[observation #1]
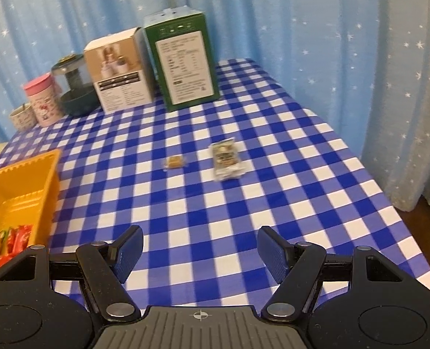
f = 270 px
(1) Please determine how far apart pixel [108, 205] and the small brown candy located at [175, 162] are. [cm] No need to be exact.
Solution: 13
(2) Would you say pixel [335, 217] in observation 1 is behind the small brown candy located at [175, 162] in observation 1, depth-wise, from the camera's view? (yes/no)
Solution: No
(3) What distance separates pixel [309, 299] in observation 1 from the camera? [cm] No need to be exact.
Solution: 6
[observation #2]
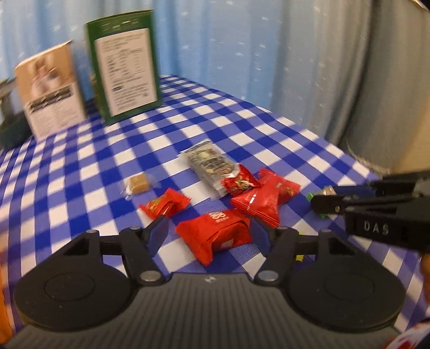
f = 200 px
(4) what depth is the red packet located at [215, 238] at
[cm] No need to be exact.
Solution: 15
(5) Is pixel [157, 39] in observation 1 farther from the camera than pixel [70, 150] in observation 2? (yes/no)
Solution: Yes
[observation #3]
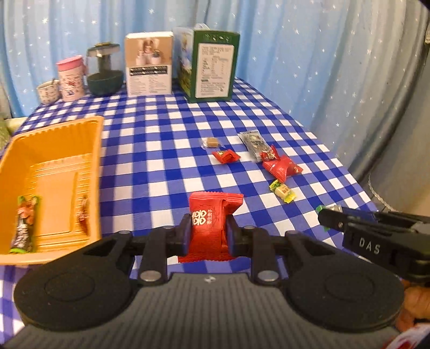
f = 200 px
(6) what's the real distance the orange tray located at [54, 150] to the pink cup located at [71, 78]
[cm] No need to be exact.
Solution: 33
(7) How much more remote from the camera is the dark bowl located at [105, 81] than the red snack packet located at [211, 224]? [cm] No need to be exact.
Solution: 36
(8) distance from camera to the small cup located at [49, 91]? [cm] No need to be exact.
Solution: 46
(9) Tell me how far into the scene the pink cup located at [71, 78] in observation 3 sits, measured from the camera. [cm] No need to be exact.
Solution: 47
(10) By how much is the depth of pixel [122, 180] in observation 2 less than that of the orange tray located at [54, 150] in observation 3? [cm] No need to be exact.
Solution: 7
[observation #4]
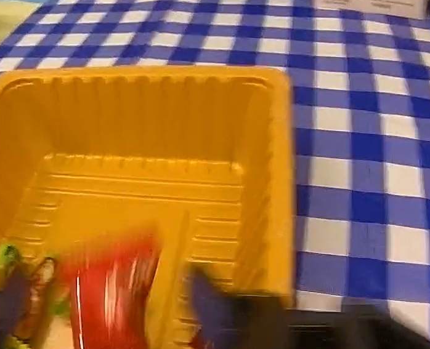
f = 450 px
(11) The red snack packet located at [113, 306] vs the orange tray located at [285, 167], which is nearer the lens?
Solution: red snack packet
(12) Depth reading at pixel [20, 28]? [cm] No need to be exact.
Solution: 51
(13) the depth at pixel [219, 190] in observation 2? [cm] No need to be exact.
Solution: 21
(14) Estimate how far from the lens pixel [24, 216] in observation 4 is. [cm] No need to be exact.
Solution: 30
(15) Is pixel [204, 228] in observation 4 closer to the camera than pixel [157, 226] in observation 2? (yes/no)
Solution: No
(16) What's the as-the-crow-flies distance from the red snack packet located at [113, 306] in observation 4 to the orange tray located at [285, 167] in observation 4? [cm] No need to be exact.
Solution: 14
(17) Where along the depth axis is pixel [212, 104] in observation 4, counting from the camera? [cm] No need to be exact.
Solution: 31
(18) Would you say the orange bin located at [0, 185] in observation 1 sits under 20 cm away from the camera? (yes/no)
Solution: No
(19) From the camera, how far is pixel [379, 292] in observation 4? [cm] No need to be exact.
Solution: 26
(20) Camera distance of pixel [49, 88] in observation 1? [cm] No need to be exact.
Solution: 66
